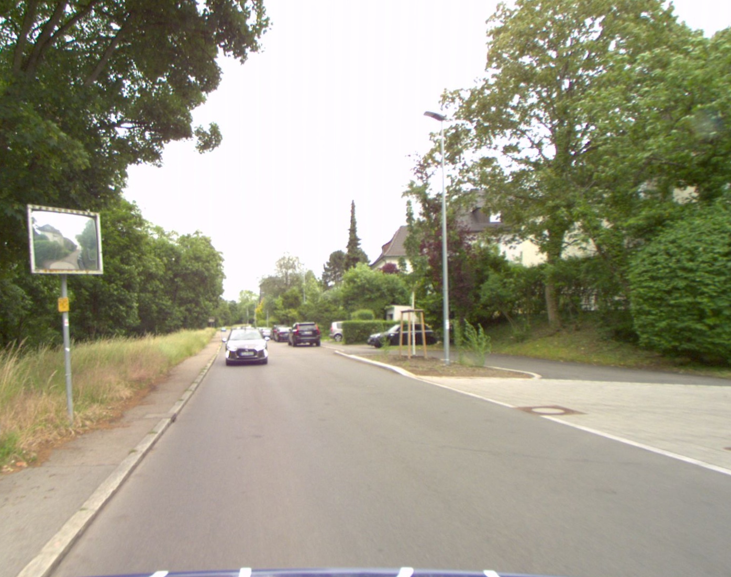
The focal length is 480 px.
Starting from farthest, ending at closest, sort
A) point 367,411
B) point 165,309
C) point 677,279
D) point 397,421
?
point 165,309, point 677,279, point 367,411, point 397,421

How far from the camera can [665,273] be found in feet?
43.1

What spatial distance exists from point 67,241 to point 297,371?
436 inches

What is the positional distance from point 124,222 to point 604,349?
24.2 metres

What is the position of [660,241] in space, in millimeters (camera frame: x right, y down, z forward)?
(6728, -1031, 13862)

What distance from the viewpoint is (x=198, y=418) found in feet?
26.7

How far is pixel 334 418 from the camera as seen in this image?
834 centimetres

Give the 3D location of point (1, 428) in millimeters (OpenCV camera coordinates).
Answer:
(-4529, 1713, 4911)

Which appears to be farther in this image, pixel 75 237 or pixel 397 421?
pixel 397 421

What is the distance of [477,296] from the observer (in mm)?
23538

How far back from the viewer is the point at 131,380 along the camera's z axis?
36.7 feet

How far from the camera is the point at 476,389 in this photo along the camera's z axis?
38.8 ft

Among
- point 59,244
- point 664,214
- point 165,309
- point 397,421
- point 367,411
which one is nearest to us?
point 59,244

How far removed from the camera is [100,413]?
24.8ft

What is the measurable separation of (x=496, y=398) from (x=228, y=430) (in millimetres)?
5768

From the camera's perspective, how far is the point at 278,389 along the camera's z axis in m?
11.9

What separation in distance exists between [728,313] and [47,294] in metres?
22.1

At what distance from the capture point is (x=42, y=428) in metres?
5.45

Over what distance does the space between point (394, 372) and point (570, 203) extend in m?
10.3

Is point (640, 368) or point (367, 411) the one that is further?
point (640, 368)

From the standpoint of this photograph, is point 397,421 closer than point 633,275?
Yes

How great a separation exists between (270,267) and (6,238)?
63.2 meters

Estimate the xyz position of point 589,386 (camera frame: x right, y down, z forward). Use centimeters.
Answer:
(455, 217, 1170)
